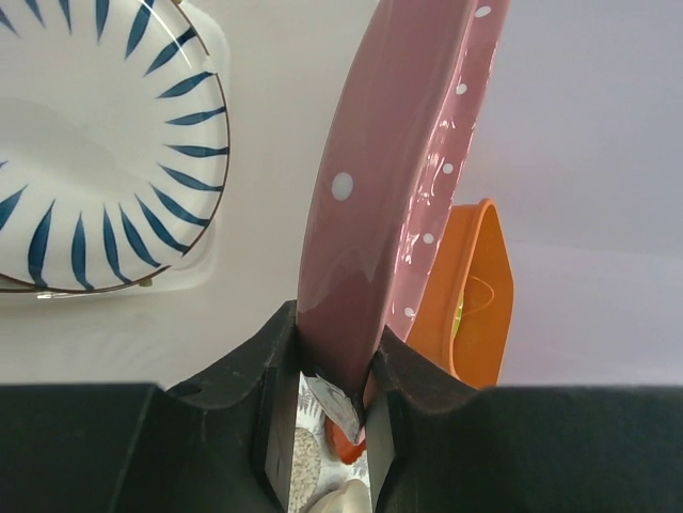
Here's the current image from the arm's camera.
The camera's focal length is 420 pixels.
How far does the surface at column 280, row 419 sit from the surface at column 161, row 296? 27.3cm
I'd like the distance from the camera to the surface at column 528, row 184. 71.9cm
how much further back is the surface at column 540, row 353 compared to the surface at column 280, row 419 82.6cm
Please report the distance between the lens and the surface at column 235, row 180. 37.3cm
